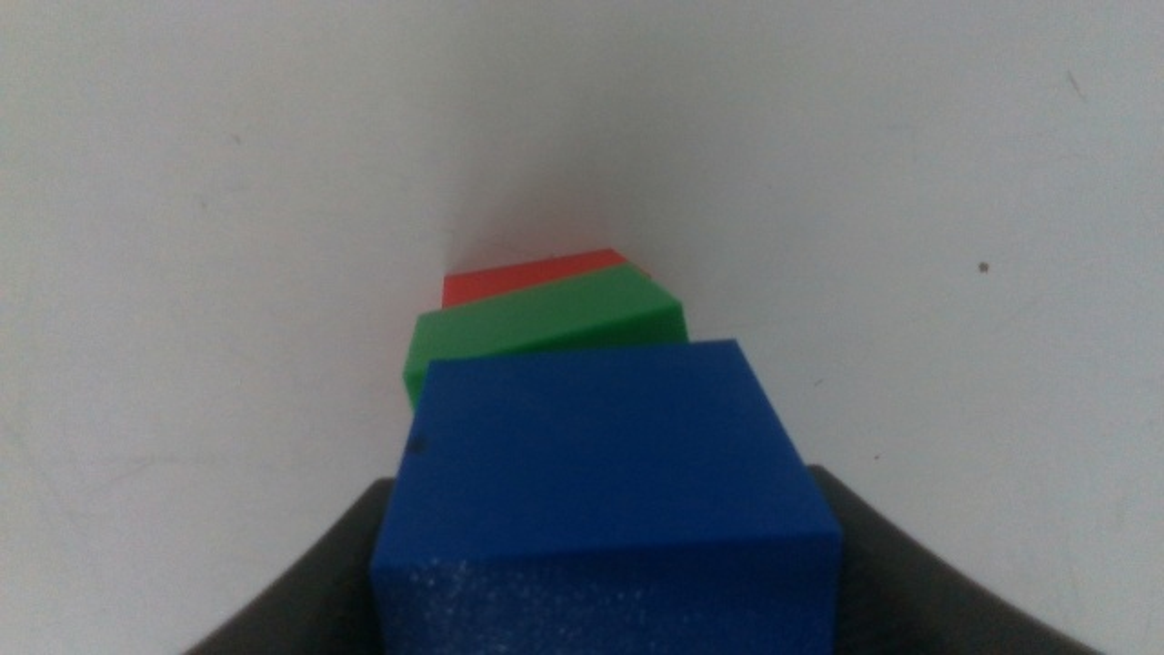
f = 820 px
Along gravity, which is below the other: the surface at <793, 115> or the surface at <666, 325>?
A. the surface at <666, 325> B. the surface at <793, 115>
B. the surface at <793, 115>

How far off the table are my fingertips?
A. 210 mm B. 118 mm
B. 118 mm

